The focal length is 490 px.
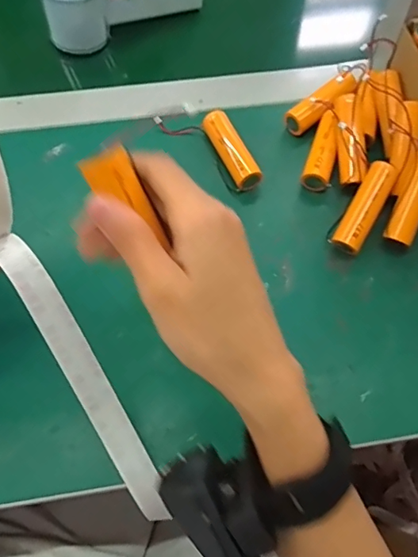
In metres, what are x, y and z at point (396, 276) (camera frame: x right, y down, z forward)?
(0.143, -0.002, 0.368)

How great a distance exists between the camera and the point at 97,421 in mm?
303

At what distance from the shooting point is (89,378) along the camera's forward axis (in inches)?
11.51

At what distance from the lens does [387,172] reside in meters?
0.36

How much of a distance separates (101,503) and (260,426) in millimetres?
368

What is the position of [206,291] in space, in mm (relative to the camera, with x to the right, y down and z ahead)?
(-1, 5, 206)

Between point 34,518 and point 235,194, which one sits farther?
point 34,518

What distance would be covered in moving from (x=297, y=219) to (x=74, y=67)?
0.28 meters

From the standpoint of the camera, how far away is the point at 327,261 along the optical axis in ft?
1.23

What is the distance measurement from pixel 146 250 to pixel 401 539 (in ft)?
2.25

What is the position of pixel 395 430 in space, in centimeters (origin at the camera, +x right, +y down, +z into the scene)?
(12.3, 10.0, 31.7)

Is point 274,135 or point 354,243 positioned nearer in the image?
point 354,243

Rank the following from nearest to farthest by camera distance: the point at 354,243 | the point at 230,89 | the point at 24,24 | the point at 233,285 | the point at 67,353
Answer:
1. the point at 233,285
2. the point at 67,353
3. the point at 354,243
4. the point at 230,89
5. the point at 24,24

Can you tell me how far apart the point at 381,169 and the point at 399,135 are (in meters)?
0.03

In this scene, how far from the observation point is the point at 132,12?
0.48 metres

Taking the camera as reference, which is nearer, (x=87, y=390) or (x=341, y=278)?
(x=87, y=390)

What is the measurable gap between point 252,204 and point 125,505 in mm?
343

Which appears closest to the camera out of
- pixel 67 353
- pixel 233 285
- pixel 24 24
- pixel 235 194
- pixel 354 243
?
pixel 233 285

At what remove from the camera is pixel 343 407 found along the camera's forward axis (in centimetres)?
32.7

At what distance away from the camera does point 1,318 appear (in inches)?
14.59

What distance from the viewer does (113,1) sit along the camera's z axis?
18.15 inches

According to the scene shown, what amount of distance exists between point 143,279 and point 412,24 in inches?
12.84

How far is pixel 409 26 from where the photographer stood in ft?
1.27
